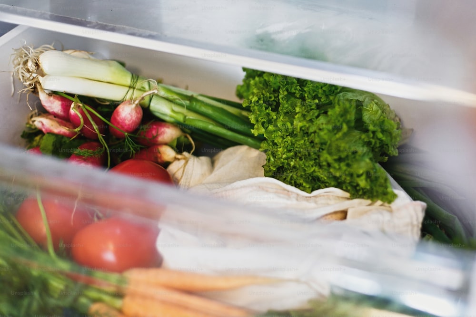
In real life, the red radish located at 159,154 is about 0.054 metres long.
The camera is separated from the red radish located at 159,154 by 0.718 metres.
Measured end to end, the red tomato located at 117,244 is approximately 0.071 metres.
